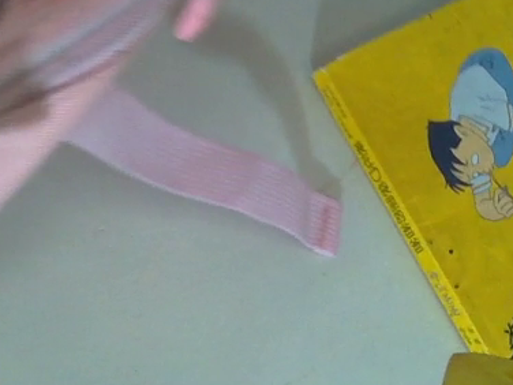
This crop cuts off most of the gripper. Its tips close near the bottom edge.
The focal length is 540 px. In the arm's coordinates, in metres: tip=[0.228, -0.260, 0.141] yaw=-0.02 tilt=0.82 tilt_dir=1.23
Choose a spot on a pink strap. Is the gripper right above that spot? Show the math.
Pink strap: at (209, 178)
Where the gripper would land: (120, 362)
Gap right in the picture ≈ 0.035 m
Gap up in the picture ≈ 0.075 m
Picture right, in the arm's axes = (cos(yaw), sin(yaw)) = (cos(-0.02), sin(-0.02)) = (1.000, -0.020)
Picture up, in the arm's axes = (-sin(yaw), cos(yaw)) = (0.020, 1.000)
Move = gap right × picture right + gap up × picture up = 0.035 × (1.000, -0.020) + 0.075 × (0.020, 1.000) = (0.037, 0.074) m
Goal = tip + move = (0.228, -0.260) + (0.037, 0.074) = (0.265, -0.186) m
Distance to move = √(0.037² + 0.074²) = 0.083 m
Lined up (within 0.02 m)? 0.083 ≥ 0.02, so no
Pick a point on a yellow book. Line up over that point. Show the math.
Yellow book: at (495, 212)
Where the gripper would land: (120, 362)
Gap right in the picture ≈ 0.175 m
Gap up in the picture ≈ 0.067 m
Picture right, in the arm's axes = (cos(yaw), sin(yaw)) = (cos(-0.02), sin(-0.02)) = (1.000, -0.020)
Picture up, in the arm's axes = (-sin(yaw), cos(yaw)) = (0.020, 1.000)
Move = gap right × picture right + gap up × picture up = 0.175 × (1.000, -0.020) + 0.067 × (0.020, 1.000) = (0.176, 0.064) m
Goal = tip + move = (0.228, -0.260) + (0.176, 0.064) = (0.404, -0.196) m
Distance to move = √(0.176² + 0.064²) = 0.187 m
Lined up before moving (within 0.02 m)? 0.187 ≥ 0.02, so no
